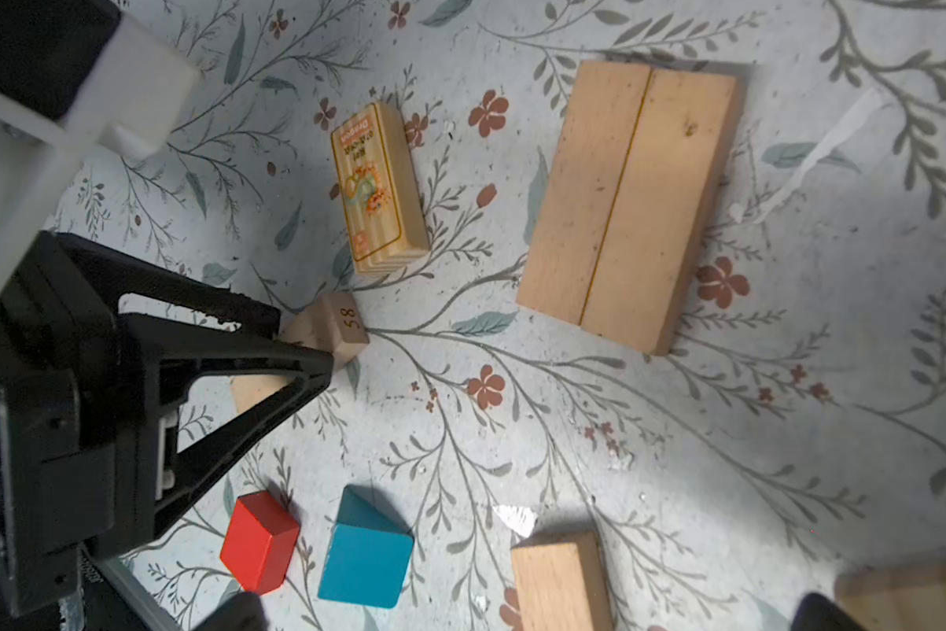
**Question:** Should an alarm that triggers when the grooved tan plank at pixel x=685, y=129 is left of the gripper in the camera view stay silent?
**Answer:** yes

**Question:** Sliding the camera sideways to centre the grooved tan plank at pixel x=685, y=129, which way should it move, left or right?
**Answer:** right

